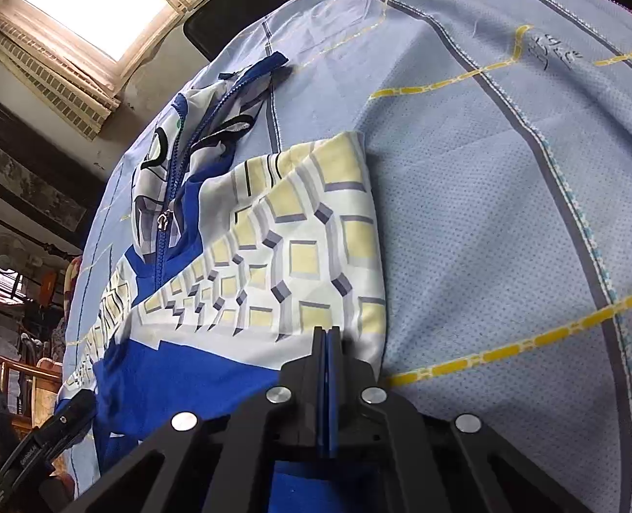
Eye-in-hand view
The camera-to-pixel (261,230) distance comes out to 16.5 cm.
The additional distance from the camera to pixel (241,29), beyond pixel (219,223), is 75.3 cm.
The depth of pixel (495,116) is 12.5 cm.
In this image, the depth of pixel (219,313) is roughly 16.7 cm.
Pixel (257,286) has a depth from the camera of 15.5 cm.
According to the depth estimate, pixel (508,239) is 10.3 cm from the camera.
